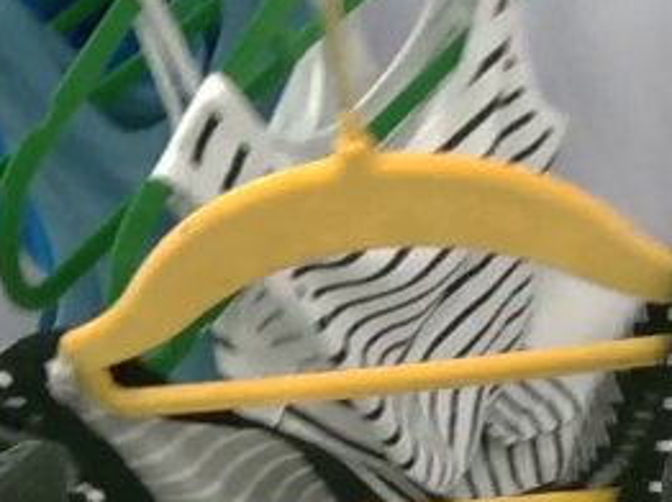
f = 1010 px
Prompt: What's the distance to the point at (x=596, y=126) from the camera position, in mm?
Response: The camera is separated from the point at (x=596, y=126) by 851 millimetres.

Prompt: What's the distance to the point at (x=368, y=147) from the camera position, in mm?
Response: The camera is separated from the point at (x=368, y=147) by 196 millimetres.

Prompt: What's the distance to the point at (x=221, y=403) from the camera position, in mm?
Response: The camera is separated from the point at (x=221, y=403) by 246 millimetres.

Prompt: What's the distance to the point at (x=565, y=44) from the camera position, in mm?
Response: The camera is separated from the point at (x=565, y=44) by 823 millimetres.

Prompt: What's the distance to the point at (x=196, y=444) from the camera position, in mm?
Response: The camera is separated from the point at (x=196, y=444) by 255 millimetres.

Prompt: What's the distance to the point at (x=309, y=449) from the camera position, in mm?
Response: The camera is separated from the point at (x=309, y=449) by 270 millimetres.

